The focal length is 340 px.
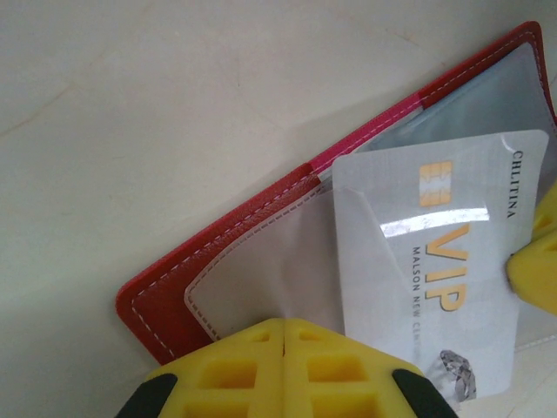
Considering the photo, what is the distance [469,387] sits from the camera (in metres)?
0.109

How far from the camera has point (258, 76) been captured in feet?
0.277

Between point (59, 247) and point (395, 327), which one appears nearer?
point (59, 247)

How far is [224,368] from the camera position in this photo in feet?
0.238

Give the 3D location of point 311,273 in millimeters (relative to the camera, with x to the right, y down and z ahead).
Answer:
(9, 18, 95)

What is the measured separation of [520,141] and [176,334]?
9.7 centimetres

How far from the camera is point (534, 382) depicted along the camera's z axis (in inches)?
6.36

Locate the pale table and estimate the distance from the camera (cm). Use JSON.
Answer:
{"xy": [130, 104], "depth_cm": 7.3}

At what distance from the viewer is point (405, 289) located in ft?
0.304

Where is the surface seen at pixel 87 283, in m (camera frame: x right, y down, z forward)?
(-0.042, 0.016, 0.075)

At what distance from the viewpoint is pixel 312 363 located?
71mm

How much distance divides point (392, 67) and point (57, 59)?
0.281 ft

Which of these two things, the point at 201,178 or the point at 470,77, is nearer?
the point at 201,178

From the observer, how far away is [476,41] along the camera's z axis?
0.374 feet

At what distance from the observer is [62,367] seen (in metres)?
0.075

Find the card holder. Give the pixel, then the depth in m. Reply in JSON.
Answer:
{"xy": [162, 306], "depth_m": 0.082}

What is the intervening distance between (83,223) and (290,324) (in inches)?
2.08

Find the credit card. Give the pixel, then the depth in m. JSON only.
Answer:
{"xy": [436, 279], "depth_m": 0.093}

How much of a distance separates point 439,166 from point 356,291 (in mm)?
38

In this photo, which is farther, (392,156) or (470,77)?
(470,77)
